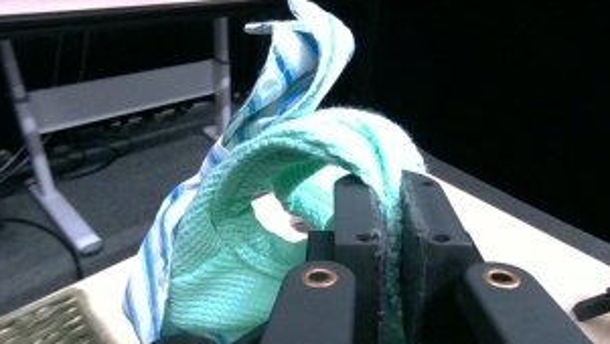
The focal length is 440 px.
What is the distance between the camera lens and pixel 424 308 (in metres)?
0.08

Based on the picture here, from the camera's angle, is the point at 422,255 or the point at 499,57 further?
the point at 499,57

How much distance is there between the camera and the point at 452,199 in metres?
0.67

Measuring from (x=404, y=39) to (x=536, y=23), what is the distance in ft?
1.48

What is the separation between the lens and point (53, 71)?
1676 millimetres

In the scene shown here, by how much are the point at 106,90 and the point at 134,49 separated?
0.23m

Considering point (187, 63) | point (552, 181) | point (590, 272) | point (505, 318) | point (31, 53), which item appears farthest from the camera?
point (187, 63)

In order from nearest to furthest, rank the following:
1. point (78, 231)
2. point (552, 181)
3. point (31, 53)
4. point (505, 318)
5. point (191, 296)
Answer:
point (505, 318) → point (191, 296) → point (552, 181) → point (78, 231) → point (31, 53)

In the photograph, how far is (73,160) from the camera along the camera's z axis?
1.86 m

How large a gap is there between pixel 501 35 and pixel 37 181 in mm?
1544

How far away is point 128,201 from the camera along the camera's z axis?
67.14 inches

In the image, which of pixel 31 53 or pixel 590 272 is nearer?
pixel 590 272

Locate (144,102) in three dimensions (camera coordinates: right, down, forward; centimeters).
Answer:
(-62.4, -27.4, 179.8)

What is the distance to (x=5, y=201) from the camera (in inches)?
65.11

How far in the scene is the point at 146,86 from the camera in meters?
1.78

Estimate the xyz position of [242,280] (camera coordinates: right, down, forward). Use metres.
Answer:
(-0.020, 0.035, 0.142)

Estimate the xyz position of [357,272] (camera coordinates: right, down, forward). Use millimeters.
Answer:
(9, 18, 77)

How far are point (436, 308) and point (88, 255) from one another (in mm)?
1566

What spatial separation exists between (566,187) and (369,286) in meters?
1.12

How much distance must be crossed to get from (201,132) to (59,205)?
76.6 centimetres

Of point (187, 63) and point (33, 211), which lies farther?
point (187, 63)

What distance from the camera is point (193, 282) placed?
14.2cm

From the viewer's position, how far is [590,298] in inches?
18.51
